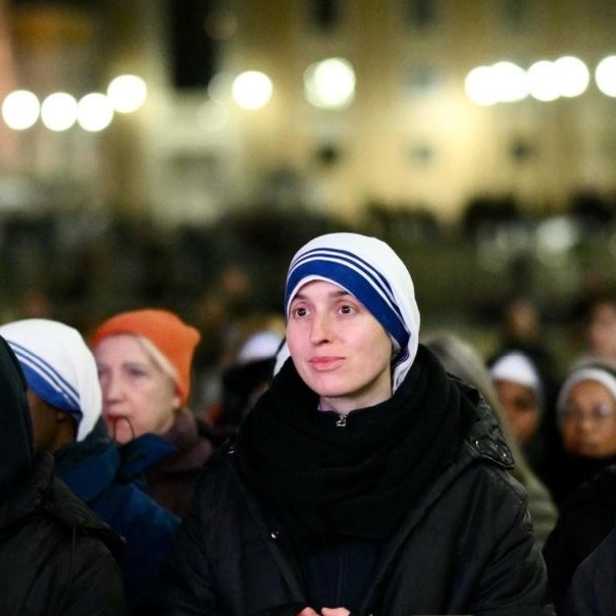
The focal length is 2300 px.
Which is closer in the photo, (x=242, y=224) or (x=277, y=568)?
(x=277, y=568)

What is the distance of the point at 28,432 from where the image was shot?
14.7ft

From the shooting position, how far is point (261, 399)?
443 cm

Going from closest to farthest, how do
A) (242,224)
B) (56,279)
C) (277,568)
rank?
(277,568), (56,279), (242,224)

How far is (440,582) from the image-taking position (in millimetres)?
4180

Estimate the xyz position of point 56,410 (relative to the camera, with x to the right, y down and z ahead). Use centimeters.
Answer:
(-59, 24, 542)

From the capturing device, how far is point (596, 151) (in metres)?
60.5

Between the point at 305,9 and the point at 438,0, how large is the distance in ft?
12.8

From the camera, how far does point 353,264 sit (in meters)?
4.38

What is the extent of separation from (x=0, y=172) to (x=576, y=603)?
199 feet

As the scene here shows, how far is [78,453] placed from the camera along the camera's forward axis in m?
5.19

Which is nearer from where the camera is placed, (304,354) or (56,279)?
(304,354)

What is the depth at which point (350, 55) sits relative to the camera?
218 feet

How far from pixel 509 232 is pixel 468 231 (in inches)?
60.8

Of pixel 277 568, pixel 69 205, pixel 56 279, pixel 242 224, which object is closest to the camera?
pixel 277 568

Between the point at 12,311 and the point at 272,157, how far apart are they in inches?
1809

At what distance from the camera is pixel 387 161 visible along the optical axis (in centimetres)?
6653

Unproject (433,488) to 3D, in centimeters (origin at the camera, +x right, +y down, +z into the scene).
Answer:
(23, 33, 422)

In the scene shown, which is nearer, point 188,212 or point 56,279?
point 56,279

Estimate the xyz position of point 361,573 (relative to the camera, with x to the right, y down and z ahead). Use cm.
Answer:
(10, 49, 427)

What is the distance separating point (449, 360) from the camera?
6.64m

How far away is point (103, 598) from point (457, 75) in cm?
6181

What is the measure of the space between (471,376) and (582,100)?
55303 mm
